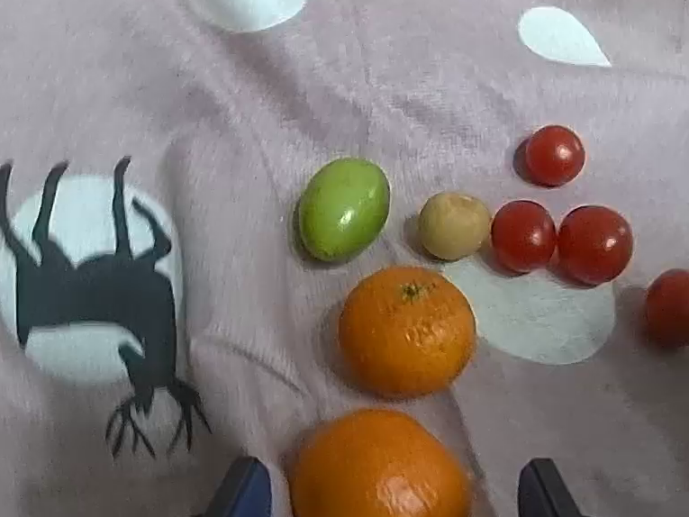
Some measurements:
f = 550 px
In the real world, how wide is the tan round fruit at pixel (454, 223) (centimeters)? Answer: 2.7
